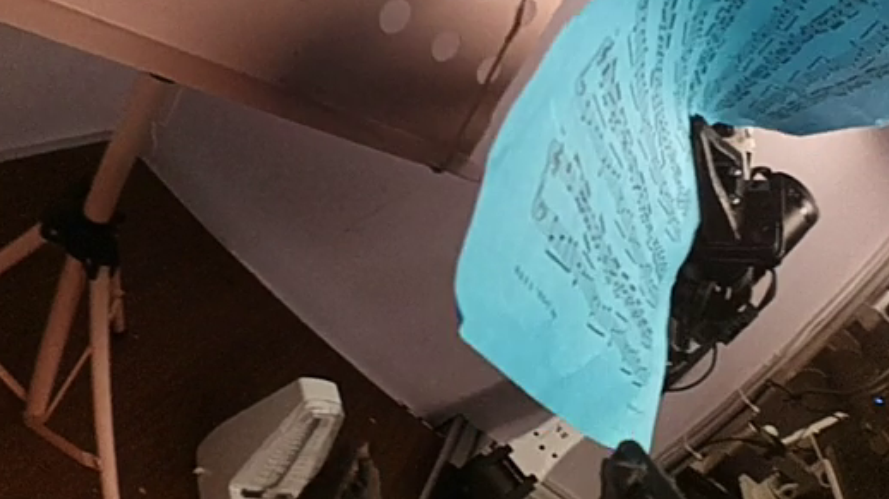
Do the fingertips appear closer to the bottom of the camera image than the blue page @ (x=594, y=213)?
Yes
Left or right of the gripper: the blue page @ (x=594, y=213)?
Right
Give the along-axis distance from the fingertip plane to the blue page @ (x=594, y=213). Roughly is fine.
0.07 meters
